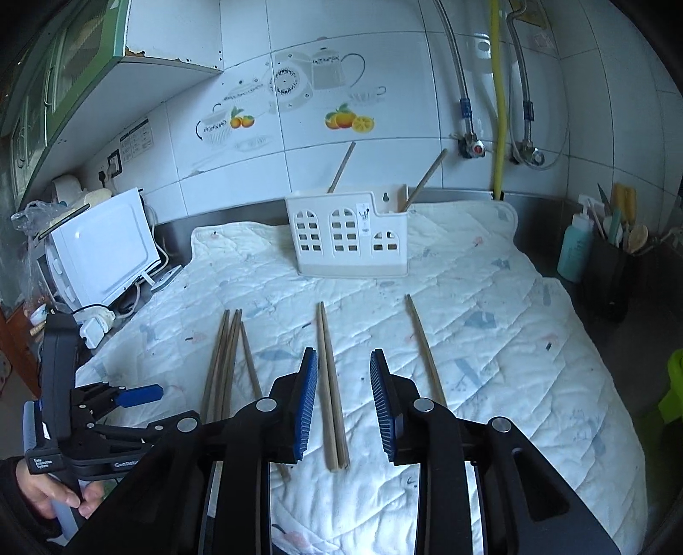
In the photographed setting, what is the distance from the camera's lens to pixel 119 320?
0.414m

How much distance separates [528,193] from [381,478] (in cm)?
58.6

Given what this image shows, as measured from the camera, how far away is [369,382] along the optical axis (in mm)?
248

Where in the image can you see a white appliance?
(102,247)

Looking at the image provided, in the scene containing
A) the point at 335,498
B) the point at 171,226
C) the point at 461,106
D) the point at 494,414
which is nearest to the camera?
the point at 335,498

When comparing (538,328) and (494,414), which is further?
(538,328)

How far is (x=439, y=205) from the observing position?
0.477m

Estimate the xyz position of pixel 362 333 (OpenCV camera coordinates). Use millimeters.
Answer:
(26, 52, 315)

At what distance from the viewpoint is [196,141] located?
51.1 centimetres

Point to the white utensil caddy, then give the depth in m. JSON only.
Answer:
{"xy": [350, 238], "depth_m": 0.401}

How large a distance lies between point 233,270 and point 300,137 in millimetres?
317

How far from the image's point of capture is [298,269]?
1.591 feet

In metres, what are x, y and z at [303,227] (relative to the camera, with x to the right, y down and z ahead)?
(-0.060, -0.102, 0.414)

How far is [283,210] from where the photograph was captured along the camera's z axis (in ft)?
1.832

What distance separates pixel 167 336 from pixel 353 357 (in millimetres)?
293

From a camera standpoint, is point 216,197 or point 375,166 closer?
point 375,166

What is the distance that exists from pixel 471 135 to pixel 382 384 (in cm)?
49.7

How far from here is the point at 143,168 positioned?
22.20 inches

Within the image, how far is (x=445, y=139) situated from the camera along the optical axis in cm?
43.5

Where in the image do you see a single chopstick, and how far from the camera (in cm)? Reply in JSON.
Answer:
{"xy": [427, 355], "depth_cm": 26.6}
